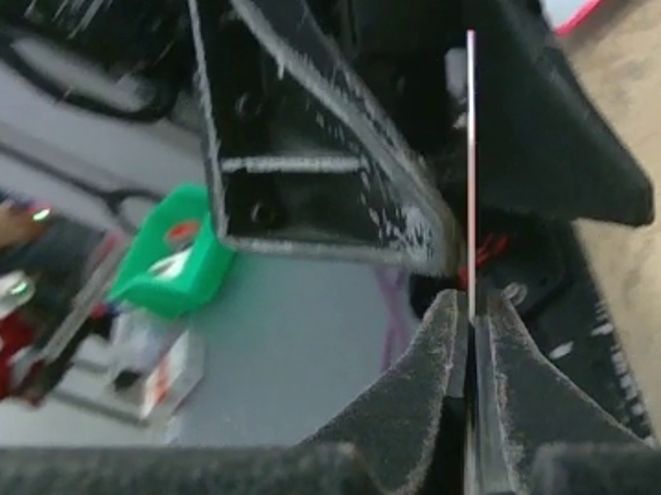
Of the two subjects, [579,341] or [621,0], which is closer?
[579,341]

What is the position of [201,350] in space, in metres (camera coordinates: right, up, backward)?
(-0.132, -0.109, -0.898)

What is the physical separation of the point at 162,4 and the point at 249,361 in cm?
53.6

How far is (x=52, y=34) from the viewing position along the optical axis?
0.282 m

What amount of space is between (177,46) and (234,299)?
0.599 meters

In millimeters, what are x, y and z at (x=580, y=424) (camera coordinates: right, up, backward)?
(25, -18, -79)

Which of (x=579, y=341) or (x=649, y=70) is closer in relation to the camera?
(x=579, y=341)

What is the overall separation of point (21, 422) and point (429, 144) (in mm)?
3008

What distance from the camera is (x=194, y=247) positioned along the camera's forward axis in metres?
0.898

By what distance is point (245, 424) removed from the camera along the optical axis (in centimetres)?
73.8

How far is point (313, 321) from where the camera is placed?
0.707m

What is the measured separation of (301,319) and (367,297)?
10.5 cm

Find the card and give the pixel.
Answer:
(472,162)

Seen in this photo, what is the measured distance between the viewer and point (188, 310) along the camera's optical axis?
37.31 inches

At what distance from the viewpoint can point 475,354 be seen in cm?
10.8

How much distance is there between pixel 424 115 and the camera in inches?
10.53

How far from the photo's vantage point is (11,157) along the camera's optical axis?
1.099 metres

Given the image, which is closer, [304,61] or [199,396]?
[304,61]
